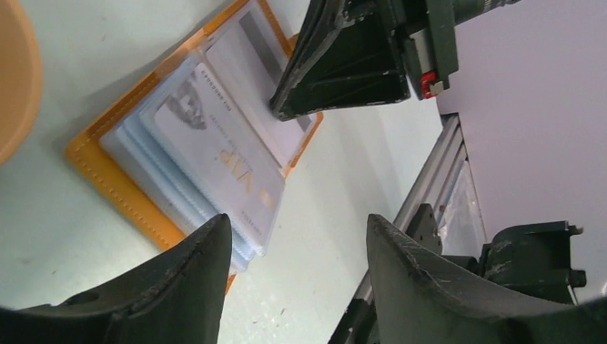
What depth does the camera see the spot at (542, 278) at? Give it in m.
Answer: 0.283 metres.
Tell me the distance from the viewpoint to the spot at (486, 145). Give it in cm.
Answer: 60.2 centimetres.
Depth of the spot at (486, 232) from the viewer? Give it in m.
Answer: 0.680 metres.
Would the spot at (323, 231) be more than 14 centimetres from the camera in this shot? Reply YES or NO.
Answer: YES.
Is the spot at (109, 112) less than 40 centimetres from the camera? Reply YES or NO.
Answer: YES.
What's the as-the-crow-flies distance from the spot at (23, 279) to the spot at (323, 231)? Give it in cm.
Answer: 19.1 centimetres.
